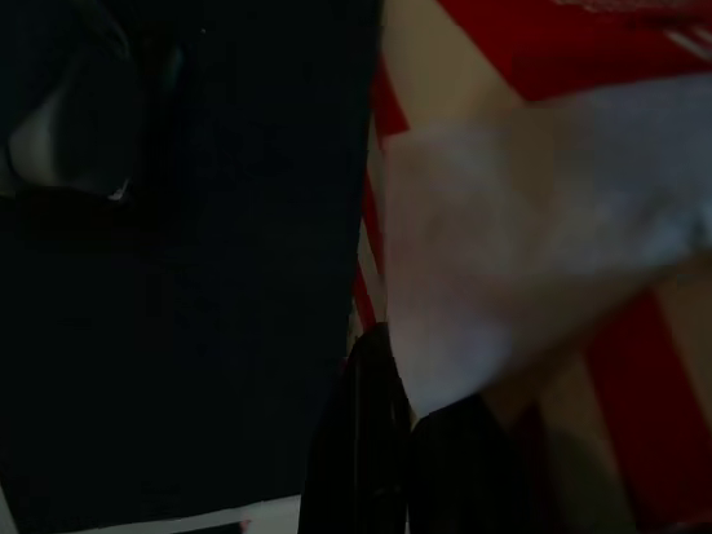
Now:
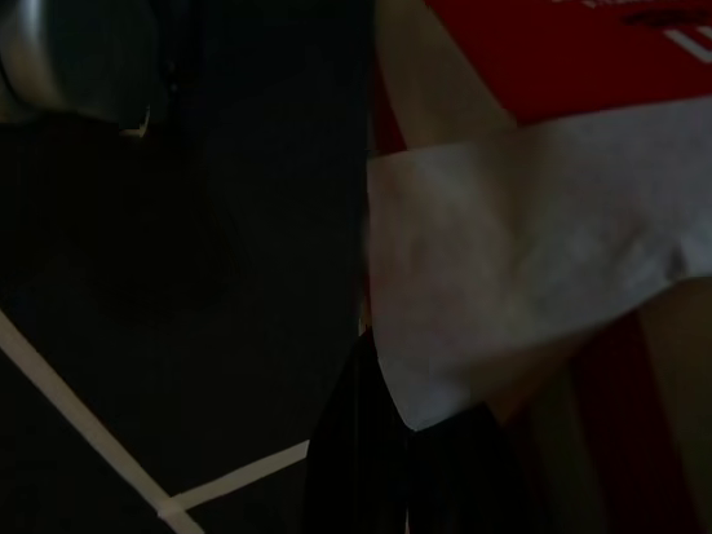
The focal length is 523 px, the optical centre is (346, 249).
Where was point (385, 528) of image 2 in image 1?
on the gripper
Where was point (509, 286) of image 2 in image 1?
on the gripper
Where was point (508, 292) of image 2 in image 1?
on the gripper
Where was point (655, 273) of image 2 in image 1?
on the gripper
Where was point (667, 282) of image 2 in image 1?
on the gripper
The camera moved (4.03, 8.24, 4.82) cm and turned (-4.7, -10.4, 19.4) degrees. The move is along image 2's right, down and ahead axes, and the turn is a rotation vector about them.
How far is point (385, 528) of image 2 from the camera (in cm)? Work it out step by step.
In image 1: it moves with the camera, so can't triangulate
Estimated depth ≈ 6.9 cm
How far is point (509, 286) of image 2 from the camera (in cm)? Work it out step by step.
In image 1: it moves with the camera, so can't triangulate
Estimated depth ≈ 6.6 cm
